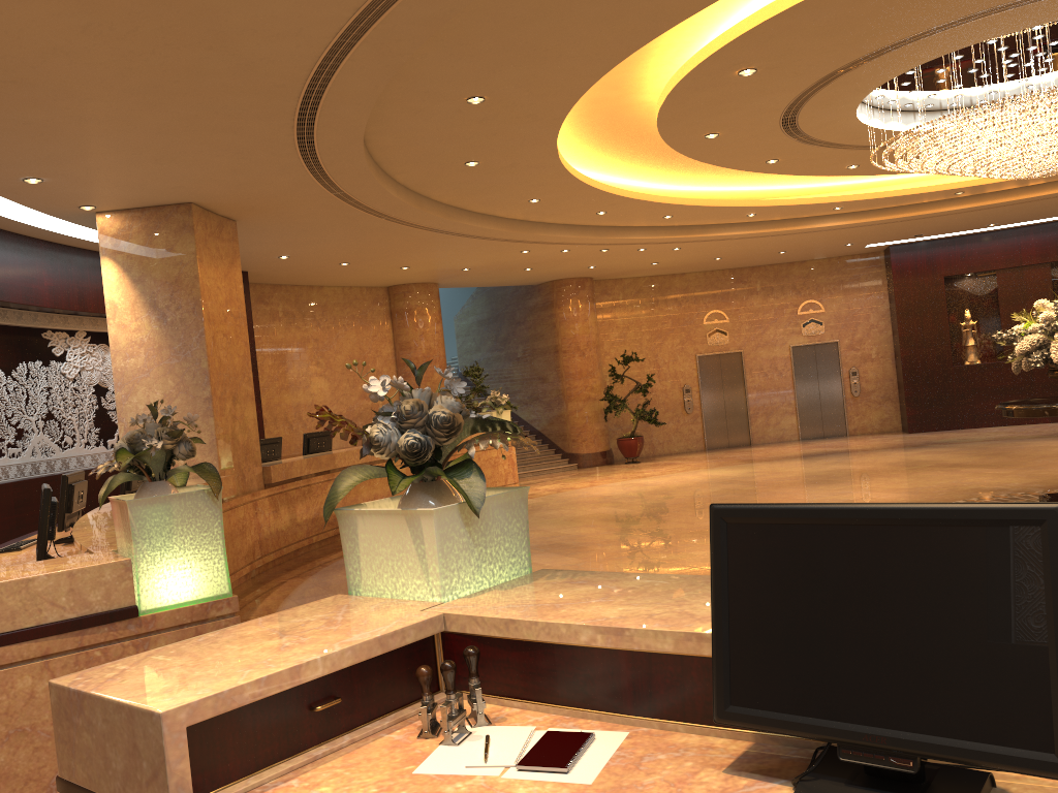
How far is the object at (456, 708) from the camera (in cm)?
200.6
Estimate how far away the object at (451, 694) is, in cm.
207.7
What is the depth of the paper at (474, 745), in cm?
193.8
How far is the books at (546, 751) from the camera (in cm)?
190.9
